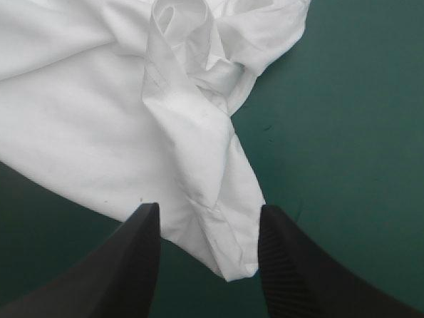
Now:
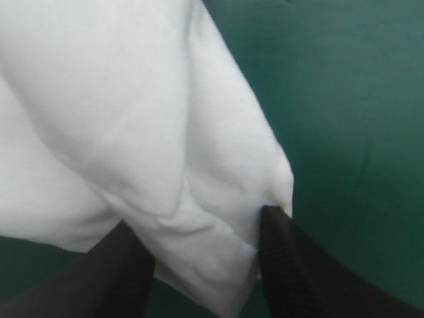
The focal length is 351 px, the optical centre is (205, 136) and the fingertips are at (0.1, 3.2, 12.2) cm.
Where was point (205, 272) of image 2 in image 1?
[219, 244]
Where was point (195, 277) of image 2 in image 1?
[214, 244]
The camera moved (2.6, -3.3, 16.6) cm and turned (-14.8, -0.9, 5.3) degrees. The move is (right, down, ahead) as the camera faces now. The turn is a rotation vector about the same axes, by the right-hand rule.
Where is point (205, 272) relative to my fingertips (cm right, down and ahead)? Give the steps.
In image 1: (219, 244)
Lens distortion: small
With the camera's turn undone = (219, 244) rotated by (14.8, 0.9, -5.3) degrees = (229, 148)
Disparity in y = 148 − 272 = -124 px
Pixels from centre = 148 − 136 = 12 px
Depth = (focal length × move down − pixels from centre × move ahead) ÷ disparity = (351 × (-3.3) − 12 × 16.6) ÷ (-124) = (-1158.3 − 199.2) ÷ (-124) = -1357.5 ÷ (-124) = 10.9 cm
Right of the camera = (x − centre x) × depth ÷ focal length = (205 − 205) × 10.9 ÷ 351 = 0.0 cm
Down from the camera = (y − centre y) × depth ÷ focal length = (272 − 136) × 10.9 ÷ 351 = 4.2 cm
Offset = (right, down, depth) − fingertips = (0.0, 4.2, 10.9) − (0.1, 3.2, 12.2) = (-0.1, 1.0, -1.3) cm
Is that point where the fingertips would close? yes
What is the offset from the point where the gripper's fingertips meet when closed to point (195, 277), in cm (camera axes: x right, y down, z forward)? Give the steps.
In image 1: (214, 244)
Lens distortion: small
With the camera's turn undone = (214, 244) rotated by (14.8, 0.9, -5.3) degrees = (224, 149)
Disparity in y = 149 − 277 = -128 px
Pixels from centre = 149 − 136 = 13 px
Depth = (focal length × move down − pixels from centre × move ahead) ÷ disparity = (351 × (-3.3) − 13 × 16.6) ÷ (-128) = (-1158.3 − 215.8) ÷ (-128) = -1374.1 ÷ (-128) = 10.7 cm
Right of the camera = (x − centre x) × depth ÷ focal length = (195 − 205) × 10.7 ÷ 351 = -0.3 cm
Down from the camera = (y − centre y) × depth ÷ focal length = (277 − 136) × 10.7 ÷ 351 = 4.3 cm
Offset = (right, down, depth) − fingertips = (-0.3, 4.3, 10.7) − (0.1, 3.2, 12.2) = (-0.4, 1.1, -1.5) cm
Is that point where the fingertips would close? yes
